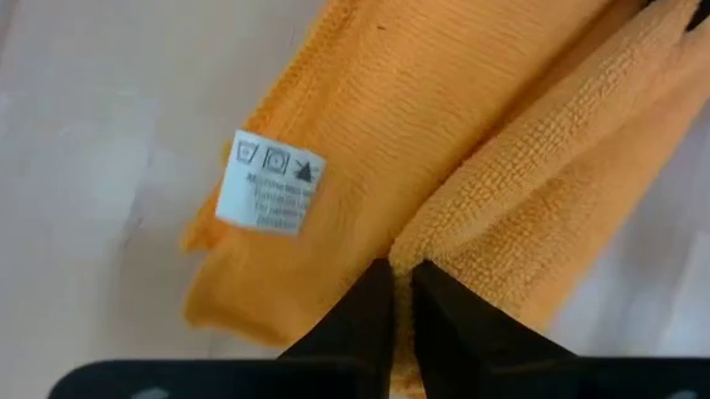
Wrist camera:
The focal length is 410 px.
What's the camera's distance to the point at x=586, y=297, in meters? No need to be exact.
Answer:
Relative to the camera, the point at x=586, y=297 sits at a depth of 0.14 m.
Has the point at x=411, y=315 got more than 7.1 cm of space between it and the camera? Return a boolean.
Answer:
True
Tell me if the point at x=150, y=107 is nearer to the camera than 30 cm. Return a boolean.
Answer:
True
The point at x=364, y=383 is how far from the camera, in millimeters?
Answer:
The point at x=364, y=383 is at a depth of 35 mm.
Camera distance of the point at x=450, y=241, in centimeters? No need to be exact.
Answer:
The range from the camera to the point at x=450, y=241 is 11 cm.
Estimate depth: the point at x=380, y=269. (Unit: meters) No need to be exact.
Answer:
The depth of the point at x=380, y=269 is 0.10 m.
